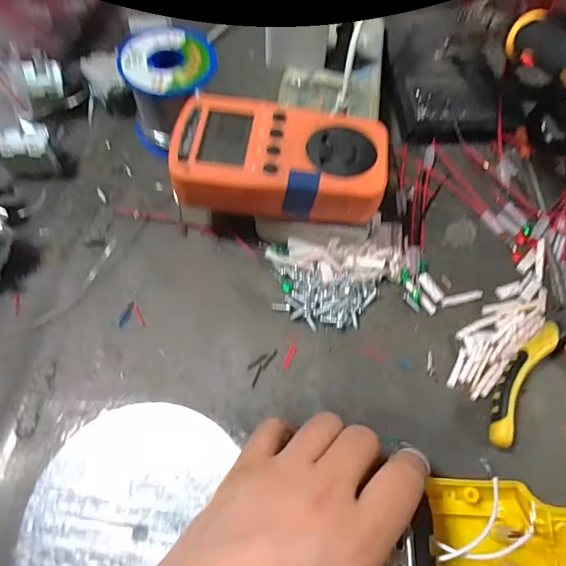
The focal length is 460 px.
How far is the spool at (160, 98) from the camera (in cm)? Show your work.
Endpoints: (166, 26), (166, 157)
Physical size ≈ 9.5 cm
Size in the image = 157 − 26 = 131 px
Distance from the camera = focal length × physical size / size in the image = 460 × 9.5 / 131 = 33.4 cm
